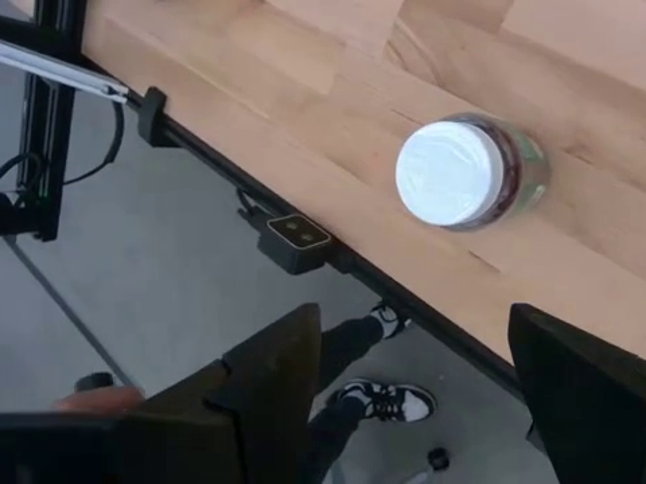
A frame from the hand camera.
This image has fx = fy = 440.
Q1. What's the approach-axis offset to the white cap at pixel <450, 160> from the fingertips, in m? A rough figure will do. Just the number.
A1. 0.11

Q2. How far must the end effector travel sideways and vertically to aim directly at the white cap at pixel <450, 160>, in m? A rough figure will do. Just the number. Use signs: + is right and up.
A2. +0.02, +0.02

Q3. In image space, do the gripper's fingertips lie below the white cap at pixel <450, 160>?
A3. yes

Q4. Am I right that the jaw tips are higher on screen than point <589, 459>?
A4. yes

